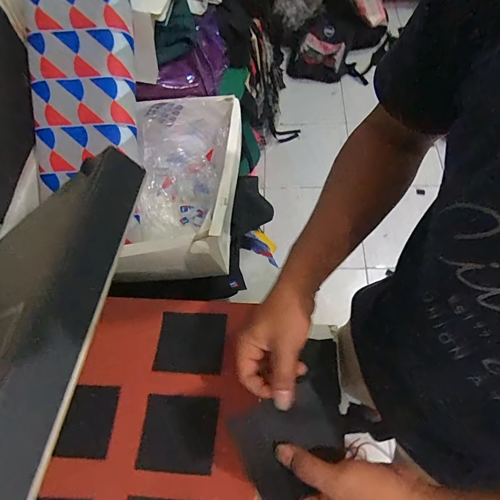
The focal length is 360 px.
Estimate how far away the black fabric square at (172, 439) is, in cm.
47.5
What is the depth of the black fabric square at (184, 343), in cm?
53.0
